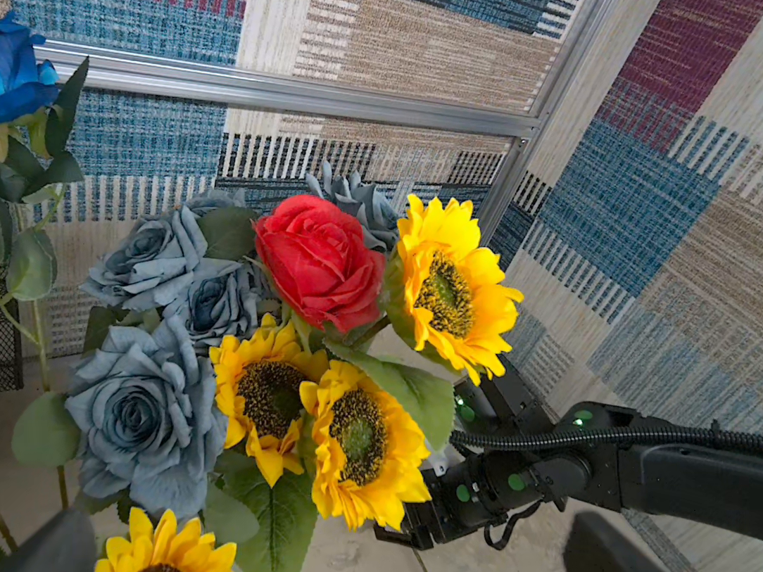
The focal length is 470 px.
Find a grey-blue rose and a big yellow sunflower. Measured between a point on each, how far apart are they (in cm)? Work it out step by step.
Grey-blue rose: pixel (143, 389), depth: about 24.2 cm
Big yellow sunflower: pixel (452, 304), depth: about 24.1 cm
Offset in the image plane: about 16.3 cm
Depth offset = 24.2 - 24.1 = 0.1 cm
Total distance = sqrt(offset in the image plane^2 + depth offset^2) = sqrt(16.3^2 + 0.1^2) = 16.3 cm
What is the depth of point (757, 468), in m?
0.330
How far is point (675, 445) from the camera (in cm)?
37.0
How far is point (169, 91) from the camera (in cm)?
49.8
